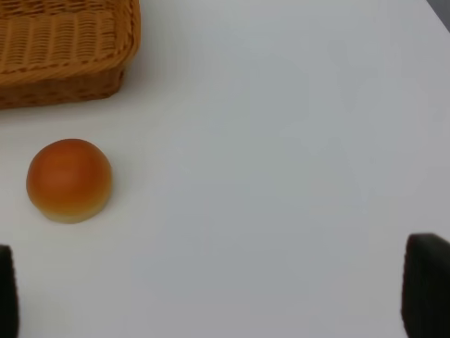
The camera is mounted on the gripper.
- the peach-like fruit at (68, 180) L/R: left
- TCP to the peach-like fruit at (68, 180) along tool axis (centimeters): 27.6
